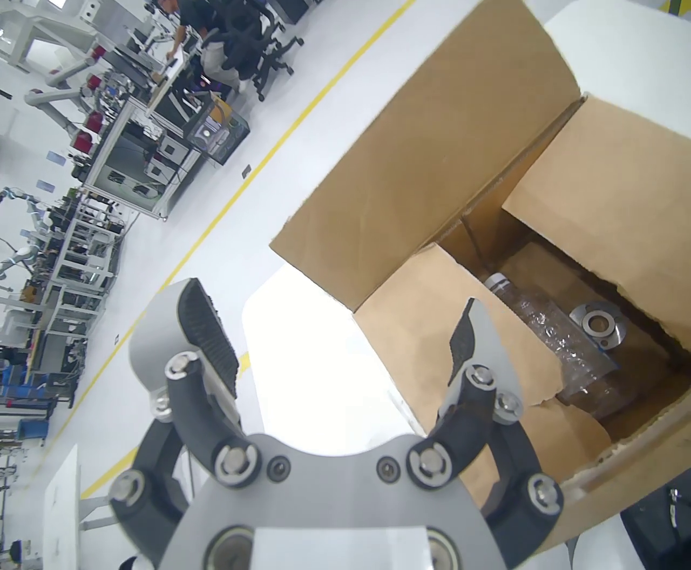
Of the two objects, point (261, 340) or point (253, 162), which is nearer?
point (261, 340)

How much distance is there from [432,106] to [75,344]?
594.2 centimetres

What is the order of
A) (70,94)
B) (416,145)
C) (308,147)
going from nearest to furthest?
(416,145)
(308,147)
(70,94)

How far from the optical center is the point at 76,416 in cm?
338.3

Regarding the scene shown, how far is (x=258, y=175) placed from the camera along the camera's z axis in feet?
6.878

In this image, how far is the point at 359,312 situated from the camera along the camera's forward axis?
11.77 inches

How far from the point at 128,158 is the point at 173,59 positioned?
3.753 ft

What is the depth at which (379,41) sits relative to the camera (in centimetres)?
168.6

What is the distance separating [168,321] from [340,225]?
20.2 centimetres

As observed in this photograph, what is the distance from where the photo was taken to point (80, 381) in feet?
11.977

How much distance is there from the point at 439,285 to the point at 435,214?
0.077m

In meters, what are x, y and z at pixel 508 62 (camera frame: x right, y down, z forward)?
(0.152, -0.199, 0.210)

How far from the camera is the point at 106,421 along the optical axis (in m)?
2.619

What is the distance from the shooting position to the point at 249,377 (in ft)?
4.915

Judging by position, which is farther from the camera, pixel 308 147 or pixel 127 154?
pixel 127 154

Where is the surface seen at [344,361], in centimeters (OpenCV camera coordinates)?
(1.4, 13.7, 47.7)

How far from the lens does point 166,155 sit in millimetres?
2671
